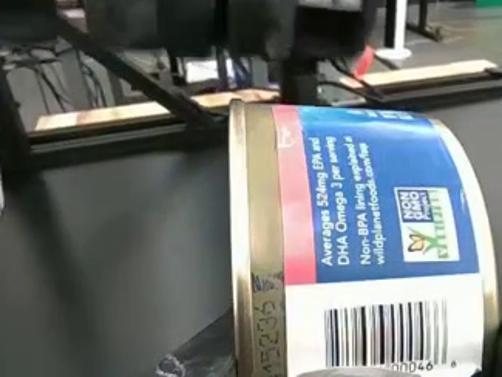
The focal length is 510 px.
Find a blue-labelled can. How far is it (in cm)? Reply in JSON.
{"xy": [359, 281], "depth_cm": 8.1}
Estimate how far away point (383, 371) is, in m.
0.08
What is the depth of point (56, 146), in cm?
60.5
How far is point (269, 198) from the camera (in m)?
0.08
